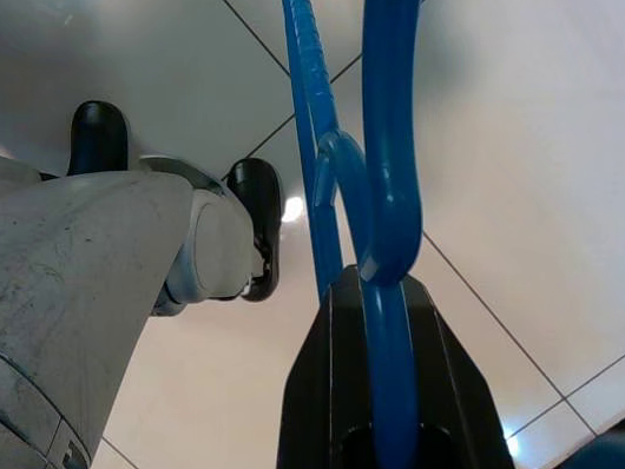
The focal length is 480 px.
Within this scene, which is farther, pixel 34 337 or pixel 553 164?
pixel 553 164

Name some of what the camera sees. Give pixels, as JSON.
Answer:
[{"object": "white tile floor", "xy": [564, 110]}, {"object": "blue hanger", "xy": [388, 169]}]

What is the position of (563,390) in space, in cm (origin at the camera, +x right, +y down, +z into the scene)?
(38.1, 23.7, 71.5)

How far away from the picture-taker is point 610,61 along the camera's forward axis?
0.565 m

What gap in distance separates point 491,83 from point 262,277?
1.265ft

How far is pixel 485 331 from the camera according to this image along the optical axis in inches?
27.06

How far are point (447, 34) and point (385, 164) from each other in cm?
58.1

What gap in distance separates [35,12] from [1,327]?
0.589m

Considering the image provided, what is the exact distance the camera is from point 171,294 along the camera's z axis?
294mm

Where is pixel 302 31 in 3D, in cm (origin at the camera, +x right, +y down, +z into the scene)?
(-0.3, -6.5, 14.7)

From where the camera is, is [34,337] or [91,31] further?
[91,31]

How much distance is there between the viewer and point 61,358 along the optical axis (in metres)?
0.139

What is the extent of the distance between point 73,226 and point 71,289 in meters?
0.030

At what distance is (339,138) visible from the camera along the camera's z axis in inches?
3.77

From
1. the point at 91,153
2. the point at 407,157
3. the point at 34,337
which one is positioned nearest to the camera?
the point at 407,157

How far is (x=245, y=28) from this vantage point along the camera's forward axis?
568mm

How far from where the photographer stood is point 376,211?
0.207 ft

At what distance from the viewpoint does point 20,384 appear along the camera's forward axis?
12.5 cm
